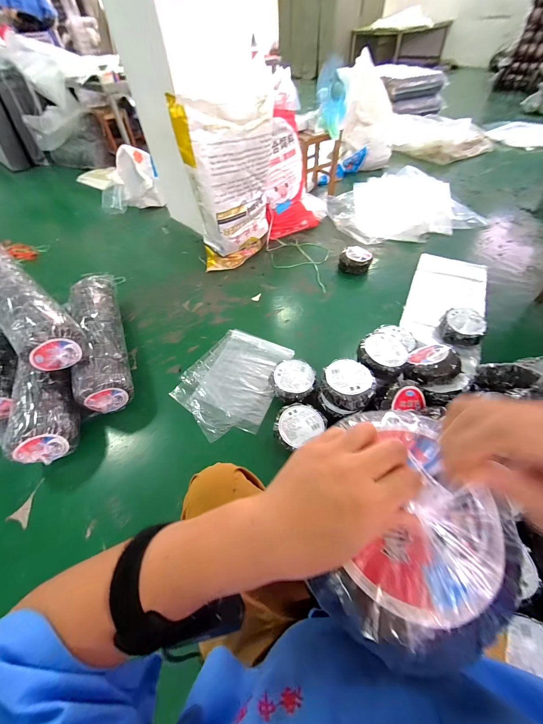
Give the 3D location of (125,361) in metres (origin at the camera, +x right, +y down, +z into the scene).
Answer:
(-0.591, -0.001, 1.099)

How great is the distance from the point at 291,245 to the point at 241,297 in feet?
1.66

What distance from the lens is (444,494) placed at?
21.4 cm

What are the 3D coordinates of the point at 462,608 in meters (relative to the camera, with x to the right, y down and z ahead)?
(0.126, 0.163, 0.180)

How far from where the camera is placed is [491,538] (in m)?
0.20

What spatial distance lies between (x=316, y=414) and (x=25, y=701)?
85.1cm

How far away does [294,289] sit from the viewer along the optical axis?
1510 millimetres

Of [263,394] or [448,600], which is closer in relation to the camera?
[448,600]

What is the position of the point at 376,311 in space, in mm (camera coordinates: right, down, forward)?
(530, -255, 1367)

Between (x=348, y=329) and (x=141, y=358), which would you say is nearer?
(x=141, y=358)

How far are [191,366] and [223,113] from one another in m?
1.09

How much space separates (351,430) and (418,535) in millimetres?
86

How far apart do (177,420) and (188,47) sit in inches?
67.93

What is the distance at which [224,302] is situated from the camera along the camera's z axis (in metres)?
1.52

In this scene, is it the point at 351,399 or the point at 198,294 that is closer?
the point at 351,399

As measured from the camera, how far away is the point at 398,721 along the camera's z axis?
0.19 metres

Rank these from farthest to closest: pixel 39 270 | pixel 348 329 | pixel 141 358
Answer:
pixel 39 270 > pixel 348 329 > pixel 141 358

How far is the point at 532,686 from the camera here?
0.727 feet

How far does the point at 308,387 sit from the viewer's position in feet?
3.32

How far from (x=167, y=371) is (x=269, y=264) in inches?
34.93

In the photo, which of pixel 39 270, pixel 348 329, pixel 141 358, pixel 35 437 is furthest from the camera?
pixel 39 270

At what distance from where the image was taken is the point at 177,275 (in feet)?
5.27

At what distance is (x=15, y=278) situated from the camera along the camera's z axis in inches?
40.14
